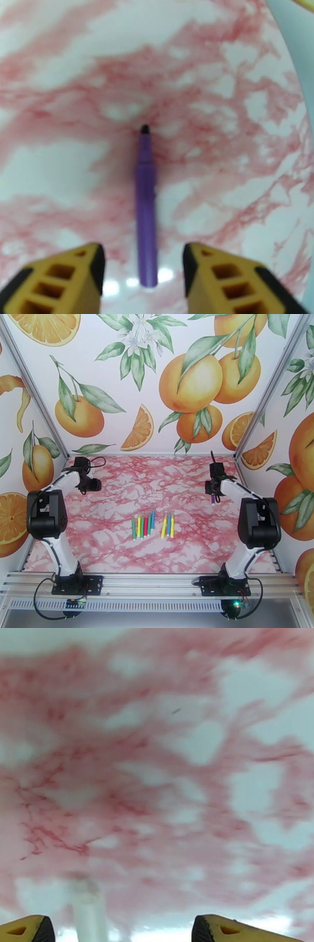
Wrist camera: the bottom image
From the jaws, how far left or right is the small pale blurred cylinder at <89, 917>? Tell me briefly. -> Around 19 mm left.
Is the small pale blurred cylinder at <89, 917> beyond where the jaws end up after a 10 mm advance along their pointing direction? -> Yes
